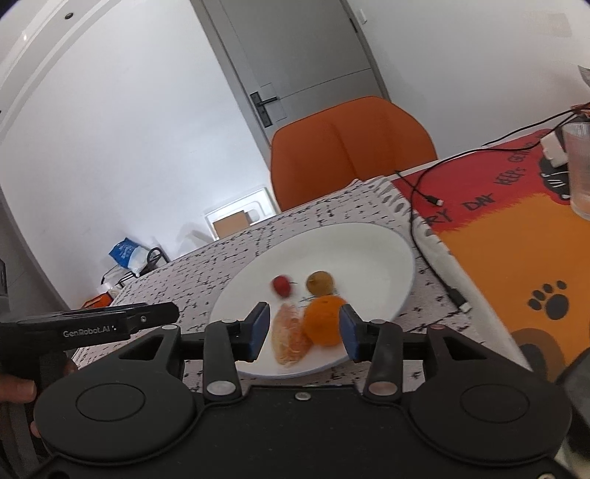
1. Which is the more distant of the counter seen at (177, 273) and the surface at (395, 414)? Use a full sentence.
Between the surface at (395, 414) and the counter seen at (177, 273), the one that lies farther from the camera is the counter seen at (177, 273).
